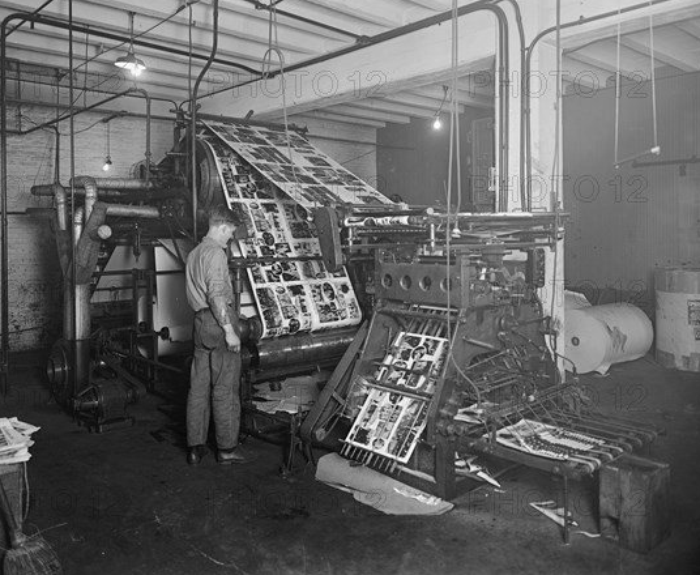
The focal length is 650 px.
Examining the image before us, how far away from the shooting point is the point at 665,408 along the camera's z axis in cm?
606

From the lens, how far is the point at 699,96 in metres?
8.50

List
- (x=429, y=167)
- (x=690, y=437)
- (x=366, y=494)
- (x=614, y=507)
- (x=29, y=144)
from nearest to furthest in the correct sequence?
(x=614, y=507) → (x=366, y=494) → (x=690, y=437) → (x=29, y=144) → (x=429, y=167)

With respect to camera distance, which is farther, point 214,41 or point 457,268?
point 214,41

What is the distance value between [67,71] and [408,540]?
25.6ft

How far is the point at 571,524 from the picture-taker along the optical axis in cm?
366

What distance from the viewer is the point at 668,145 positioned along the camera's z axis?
8.84 meters

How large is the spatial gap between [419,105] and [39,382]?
6915 millimetres

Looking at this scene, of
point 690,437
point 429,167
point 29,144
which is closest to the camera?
point 690,437

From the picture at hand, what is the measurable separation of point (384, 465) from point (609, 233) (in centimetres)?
675

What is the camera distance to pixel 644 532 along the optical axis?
3.31 metres

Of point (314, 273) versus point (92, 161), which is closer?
point (314, 273)

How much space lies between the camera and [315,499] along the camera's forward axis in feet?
13.3

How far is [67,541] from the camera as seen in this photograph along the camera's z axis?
11.5 feet

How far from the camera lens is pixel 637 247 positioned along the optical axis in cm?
929

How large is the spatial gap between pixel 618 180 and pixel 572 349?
340cm

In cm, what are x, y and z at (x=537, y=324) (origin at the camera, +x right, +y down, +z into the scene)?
(132, 26, 462)

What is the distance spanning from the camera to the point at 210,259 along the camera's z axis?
15.3 ft

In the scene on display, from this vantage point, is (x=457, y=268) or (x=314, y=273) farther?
(x=314, y=273)

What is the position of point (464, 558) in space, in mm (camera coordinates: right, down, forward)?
(580, 1377, 3324)

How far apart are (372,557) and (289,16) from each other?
16.1 ft

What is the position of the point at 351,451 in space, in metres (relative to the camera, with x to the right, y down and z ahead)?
(0.01, 1.08, 4.28)

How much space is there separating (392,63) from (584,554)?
5.23 m
